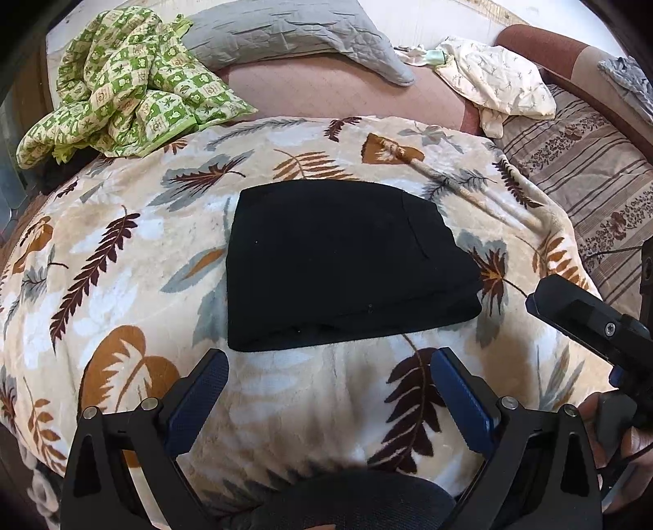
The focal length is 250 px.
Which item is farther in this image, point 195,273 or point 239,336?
point 195,273

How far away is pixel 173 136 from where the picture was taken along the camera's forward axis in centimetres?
37.3

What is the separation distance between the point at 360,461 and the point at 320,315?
11.0 cm

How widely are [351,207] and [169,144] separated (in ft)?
1.327

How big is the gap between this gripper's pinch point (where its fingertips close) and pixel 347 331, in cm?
5.5

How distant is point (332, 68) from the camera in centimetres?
44.6

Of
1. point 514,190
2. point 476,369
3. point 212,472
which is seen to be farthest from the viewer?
point 514,190

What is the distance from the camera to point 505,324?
207mm

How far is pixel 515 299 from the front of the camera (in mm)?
226

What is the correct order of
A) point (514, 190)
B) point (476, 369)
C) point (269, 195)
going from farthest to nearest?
point (514, 190)
point (269, 195)
point (476, 369)

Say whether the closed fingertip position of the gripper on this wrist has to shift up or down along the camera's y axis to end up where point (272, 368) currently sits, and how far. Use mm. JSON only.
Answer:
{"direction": "down", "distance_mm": 31}

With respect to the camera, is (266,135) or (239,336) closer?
(239,336)

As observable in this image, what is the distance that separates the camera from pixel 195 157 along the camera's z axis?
34.8 cm

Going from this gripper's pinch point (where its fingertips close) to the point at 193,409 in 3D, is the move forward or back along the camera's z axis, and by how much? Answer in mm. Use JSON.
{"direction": "back", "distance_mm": 59}

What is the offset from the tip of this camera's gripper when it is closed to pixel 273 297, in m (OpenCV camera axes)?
(-0.038, -0.022, 0.033)

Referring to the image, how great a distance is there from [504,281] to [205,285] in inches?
12.25

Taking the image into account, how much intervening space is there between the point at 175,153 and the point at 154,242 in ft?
0.751

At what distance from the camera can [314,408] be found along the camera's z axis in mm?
158

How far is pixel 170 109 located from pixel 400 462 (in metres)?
0.634

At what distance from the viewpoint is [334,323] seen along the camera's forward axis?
160 millimetres

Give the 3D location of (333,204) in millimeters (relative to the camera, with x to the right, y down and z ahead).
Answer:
(2, -62, 209)

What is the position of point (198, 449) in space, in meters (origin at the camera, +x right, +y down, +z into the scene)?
(-0.093, 0.121, 0.129)

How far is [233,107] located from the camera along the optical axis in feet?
1.346

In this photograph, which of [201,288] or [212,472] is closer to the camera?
[212,472]

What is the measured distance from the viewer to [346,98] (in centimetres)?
50.3

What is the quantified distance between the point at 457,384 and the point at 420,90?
68.6 centimetres

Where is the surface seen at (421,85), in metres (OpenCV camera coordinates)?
(0.233, -0.493, 0.481)
